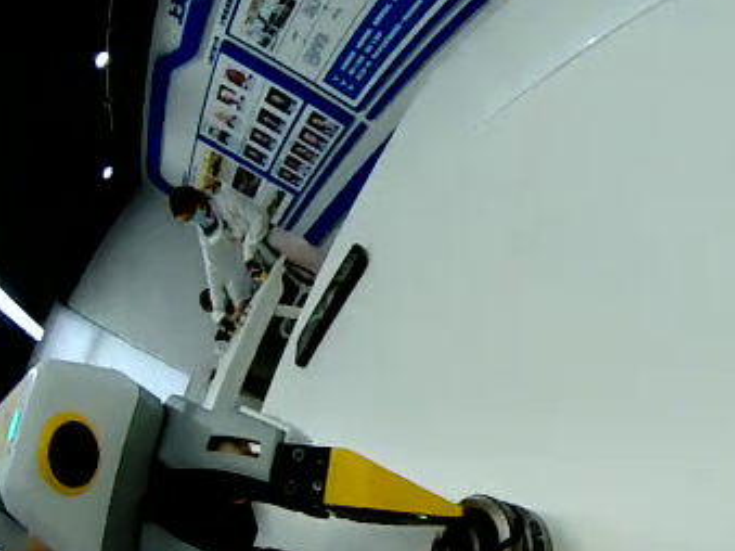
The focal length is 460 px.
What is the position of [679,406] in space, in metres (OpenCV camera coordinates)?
(0.085, 0.035, 0.101)

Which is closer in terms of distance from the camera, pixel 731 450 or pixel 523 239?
pixel 731 450

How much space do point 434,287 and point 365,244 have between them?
0.290 metres

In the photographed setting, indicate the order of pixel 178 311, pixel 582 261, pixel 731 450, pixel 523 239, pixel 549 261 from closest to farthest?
1. pixel 731 450
2. pixel 582 261
3. pixel 549 261
4. pixel 523 239
5. pixel 178 311

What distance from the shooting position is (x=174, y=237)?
4208 millimetres

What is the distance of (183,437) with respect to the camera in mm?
167

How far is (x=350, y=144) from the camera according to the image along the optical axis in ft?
9.535

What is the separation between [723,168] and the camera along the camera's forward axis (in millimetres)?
128

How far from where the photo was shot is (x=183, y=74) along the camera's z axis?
2.844 meters

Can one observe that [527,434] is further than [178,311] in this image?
No

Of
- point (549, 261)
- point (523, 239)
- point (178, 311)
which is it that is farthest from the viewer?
point (178, 311)

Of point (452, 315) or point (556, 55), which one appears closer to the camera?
point (452, 315)

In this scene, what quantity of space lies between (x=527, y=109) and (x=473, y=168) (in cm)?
6.8

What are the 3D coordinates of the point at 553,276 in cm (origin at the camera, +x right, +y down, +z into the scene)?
(8.2, -0.1, 19.1)

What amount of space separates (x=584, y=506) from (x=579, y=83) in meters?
0.285

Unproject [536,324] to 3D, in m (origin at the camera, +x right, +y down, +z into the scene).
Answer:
(0.071, 0.020, 0.184)

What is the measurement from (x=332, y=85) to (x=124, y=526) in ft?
8.880

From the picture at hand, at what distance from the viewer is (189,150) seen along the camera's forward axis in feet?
11.592

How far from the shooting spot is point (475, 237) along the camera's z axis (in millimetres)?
291

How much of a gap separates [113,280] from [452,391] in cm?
448.9

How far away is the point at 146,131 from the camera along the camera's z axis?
3.512 metres

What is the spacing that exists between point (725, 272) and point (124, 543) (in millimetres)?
231

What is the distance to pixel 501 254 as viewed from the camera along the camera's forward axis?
0.807ft
